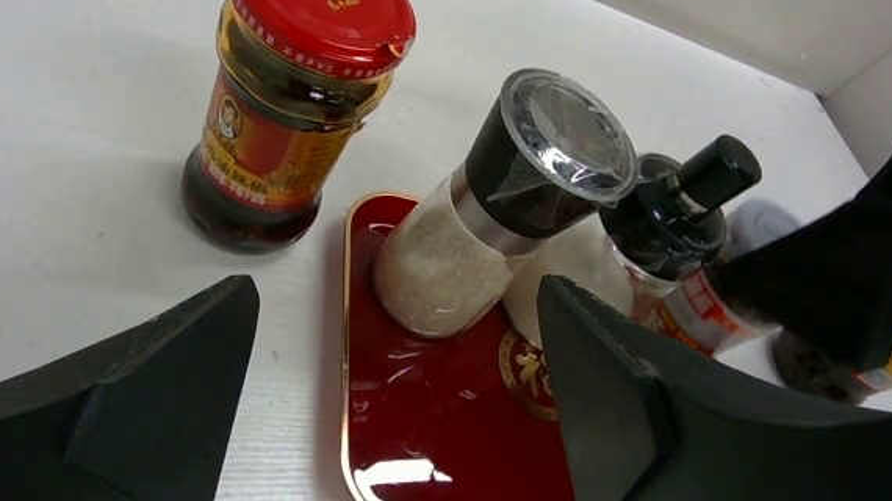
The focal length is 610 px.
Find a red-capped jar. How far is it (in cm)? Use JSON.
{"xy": [316, 28], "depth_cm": 19.5}
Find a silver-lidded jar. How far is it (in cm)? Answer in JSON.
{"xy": [548, 158], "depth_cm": 21.4}
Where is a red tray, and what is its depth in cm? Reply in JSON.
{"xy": [451, 439], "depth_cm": 28.5}
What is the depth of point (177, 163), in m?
0.306
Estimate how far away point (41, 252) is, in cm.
25.3
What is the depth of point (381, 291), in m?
0.303
